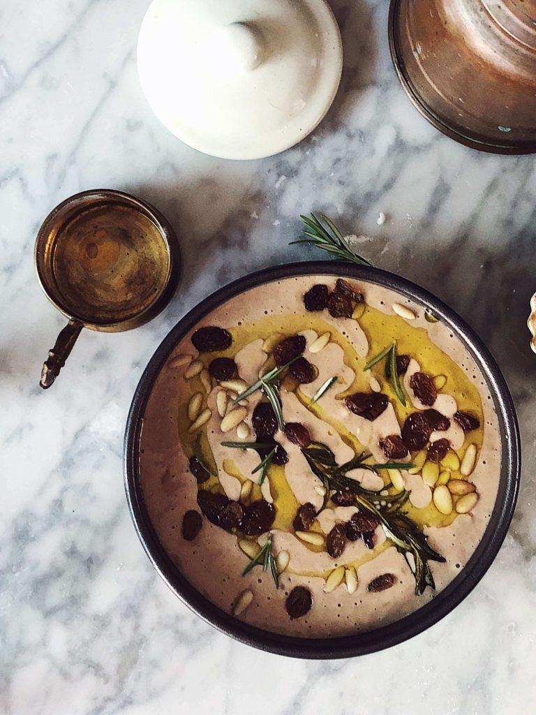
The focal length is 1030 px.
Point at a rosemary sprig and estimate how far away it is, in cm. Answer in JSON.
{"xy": [384, 515], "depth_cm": 45.4}
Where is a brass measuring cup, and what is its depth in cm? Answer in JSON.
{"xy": [105, 267], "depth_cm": 47.2}
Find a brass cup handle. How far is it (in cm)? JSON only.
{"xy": [59, 353], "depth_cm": 44.1}
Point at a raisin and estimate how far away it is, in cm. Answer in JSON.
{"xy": [367, 404], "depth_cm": 45.6}
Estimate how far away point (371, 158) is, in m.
0.48
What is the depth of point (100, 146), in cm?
47.7
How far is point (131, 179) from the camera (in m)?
0.48
